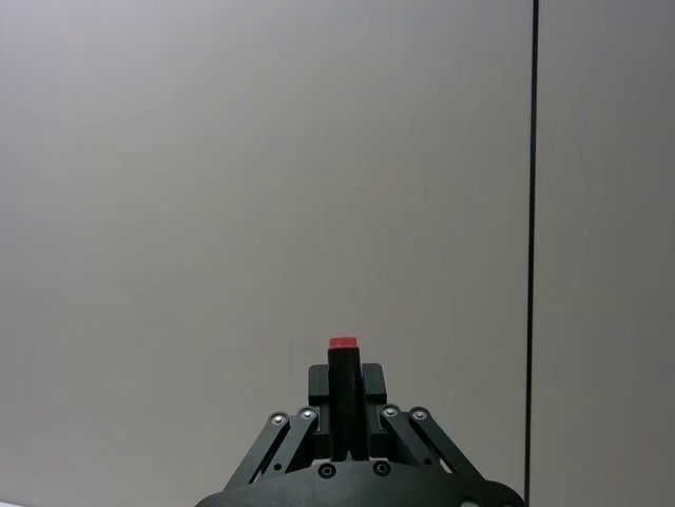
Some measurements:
[INFO] pixel <30, 194> depth (from camera): 47 cm
[INFO] pixel <167, 373> depth value: 44 cm
[INFO] farther of pixel <31, 473> and pixel <671, 371>: pixel <31, 473>
[INFO] further back: pixel <656, 400> or pixel <206, 438>: pixel <206, 438>
[INFO] camera depth of pixel <343, 330>: 38 cm
[INFO] spatial distance pixel <30, 194> to pixel <656, 400>: 64 cm
